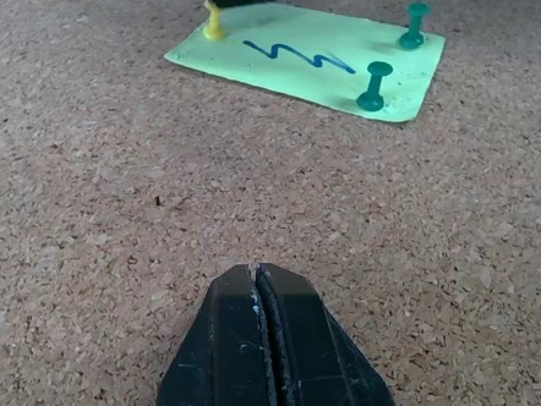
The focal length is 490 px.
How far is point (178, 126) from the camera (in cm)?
14.3
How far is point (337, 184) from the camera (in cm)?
12.6
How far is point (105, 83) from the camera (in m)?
0.157
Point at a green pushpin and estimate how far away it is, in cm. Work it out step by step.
Position in the image: (370, 102)
Edges: (368, 111), (380, 61)
Apparent size = sqrt((380 - 368)**2 + (111 - 61)**2) = 51 px
Actual size ~ 1.4 cm
Distance = focal length * actual size / apparent size = 490 * 1.4 / 51 = 13.5 cm
